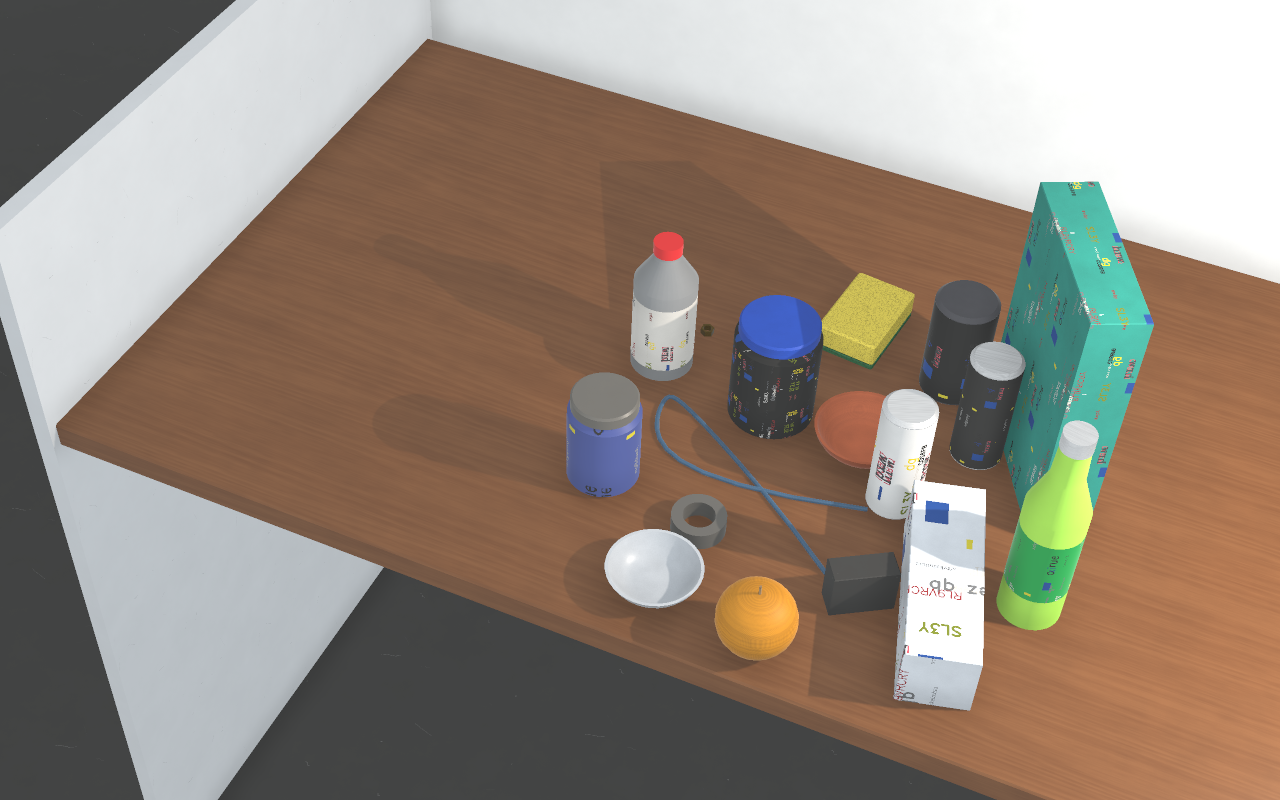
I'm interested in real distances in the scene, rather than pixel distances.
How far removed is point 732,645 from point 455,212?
0.702m

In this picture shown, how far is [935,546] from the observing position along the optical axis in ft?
5.274

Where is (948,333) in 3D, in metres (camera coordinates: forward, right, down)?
(1.767, 0.309, -0.067)

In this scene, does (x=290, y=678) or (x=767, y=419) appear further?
(x=290, y=678)

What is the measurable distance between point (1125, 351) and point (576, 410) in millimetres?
500

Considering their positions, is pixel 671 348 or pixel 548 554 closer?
pixel 548 554

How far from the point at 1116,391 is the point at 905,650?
0.300m

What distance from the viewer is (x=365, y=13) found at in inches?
82.79

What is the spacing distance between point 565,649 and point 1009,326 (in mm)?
1072

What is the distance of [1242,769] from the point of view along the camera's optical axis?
5.017ft

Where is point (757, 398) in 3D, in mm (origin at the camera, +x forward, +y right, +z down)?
(1748, 116, -1)

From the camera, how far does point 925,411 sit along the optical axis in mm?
1637

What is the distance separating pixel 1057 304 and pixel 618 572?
47.2 cm

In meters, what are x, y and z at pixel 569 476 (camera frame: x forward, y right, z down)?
(1.729, -0.069, 0.075)

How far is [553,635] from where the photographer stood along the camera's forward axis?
103.54 inches

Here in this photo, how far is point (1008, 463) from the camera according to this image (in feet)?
5.816

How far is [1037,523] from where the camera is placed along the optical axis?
5.046 ft

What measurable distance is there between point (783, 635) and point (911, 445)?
0.737ft

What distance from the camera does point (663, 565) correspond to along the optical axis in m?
1.663

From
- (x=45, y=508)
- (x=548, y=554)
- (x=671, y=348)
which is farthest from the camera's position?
(x=45, y=508)

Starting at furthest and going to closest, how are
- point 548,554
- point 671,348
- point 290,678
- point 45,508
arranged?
point 45,508
point 290,678
point 671,348
point 548,554

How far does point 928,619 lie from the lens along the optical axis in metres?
1.548

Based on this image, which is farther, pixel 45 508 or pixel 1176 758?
pixel 45 508
